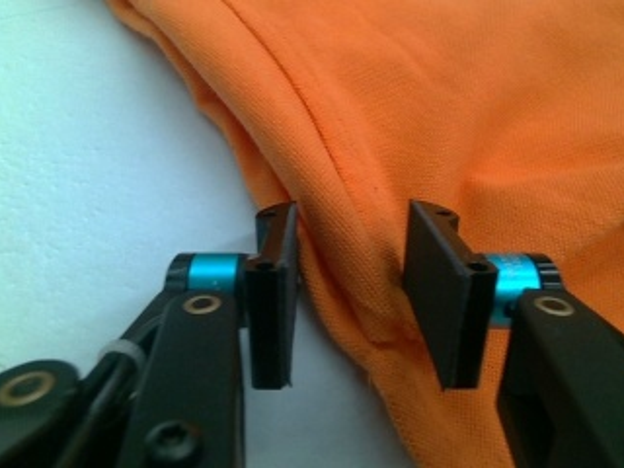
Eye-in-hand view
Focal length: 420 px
### Estimate depth: the surface at [14, 223].
[1] 112 millimeters
[2] 235 millimeters
[3] 53 millimeters
1

### Determine whether the surface at [131, 365] or the surface at [468, 408] is closer to the camera.
[1] the surface at [468, 408]
[2] the surface at [131, 365]
2

### I'd like the distance from the camera to the surface at [428, 36].
[1] 157 millimeters
[2] 73 millimeters
[3] 34 millimeters
1

### The surface at [164, 194] vs the surface at [576, 363]: is the first one nearer the camera?
[1] No
[2] Yes
1

### What's the 3D distance the surface at [164, 194] to the surface at [576, 363]?
[1] 105 millimeters
[2] 424 millimeters
[3] 211 millimeters
1

### I want to know how far the surface at [453, 240] is from the camera.
[1] 80 millimeters
[2] 53 millimeters
1

### Checking: how far is the surface at [131, 365] from the surface at [468, 408]?
[1] 14 millimeters
[2] 31 millimeters
[3] 68 millimeters
[4] 6 millimeters
3

### Estimate how far the surface at [453, 240] lies from the surface at [428, 36] in the physical scene.
[1] 109 millimeters
[2] 182 millimeters
1

